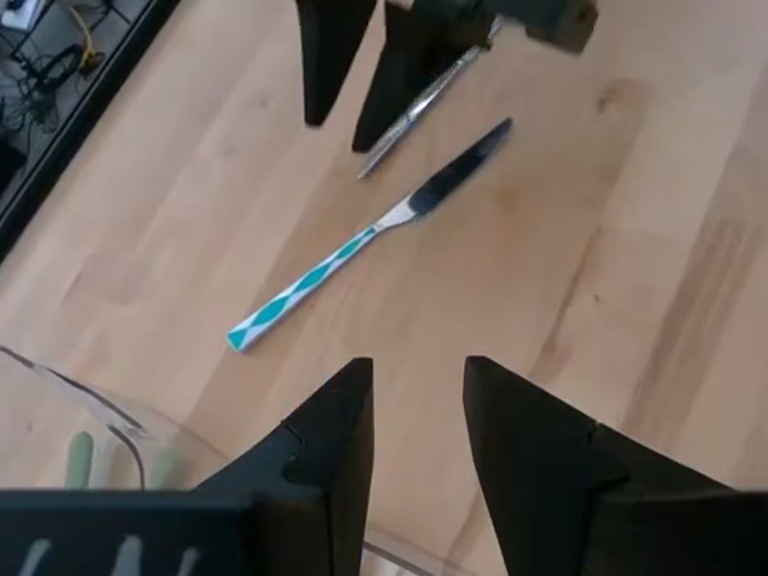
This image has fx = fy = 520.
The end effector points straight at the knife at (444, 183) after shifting 3.8cm to the right and 0.9cm up.
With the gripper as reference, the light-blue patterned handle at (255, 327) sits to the left.
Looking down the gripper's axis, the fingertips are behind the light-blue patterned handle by 21.7cm.
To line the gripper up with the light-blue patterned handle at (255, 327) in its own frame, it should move 8.5cm to the left and 8.2cm down.
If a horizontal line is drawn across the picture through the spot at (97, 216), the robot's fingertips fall below it.
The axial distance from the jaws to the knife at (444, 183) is 24.1cm.
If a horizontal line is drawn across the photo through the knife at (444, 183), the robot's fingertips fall below it.
